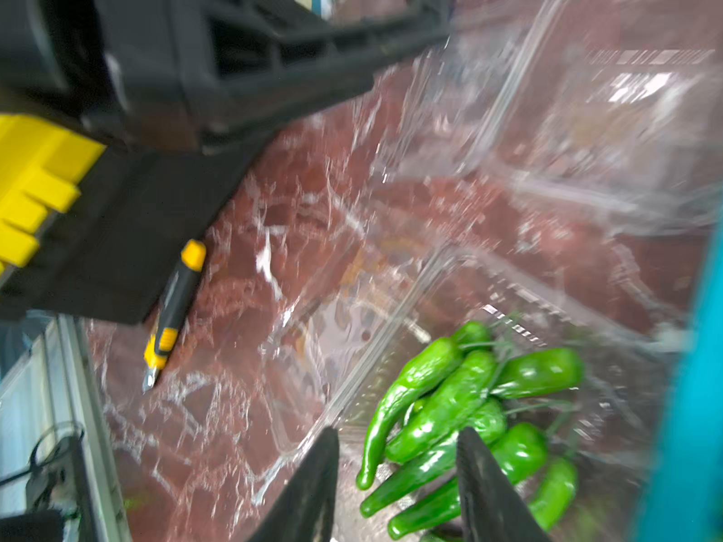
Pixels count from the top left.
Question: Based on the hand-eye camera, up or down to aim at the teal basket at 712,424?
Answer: Up.

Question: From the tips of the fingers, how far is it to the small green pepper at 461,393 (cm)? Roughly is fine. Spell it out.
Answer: Nine centimetres.

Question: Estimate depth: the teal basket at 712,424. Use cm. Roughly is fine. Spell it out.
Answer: Nine centimetres.

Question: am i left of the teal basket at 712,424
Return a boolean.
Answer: True

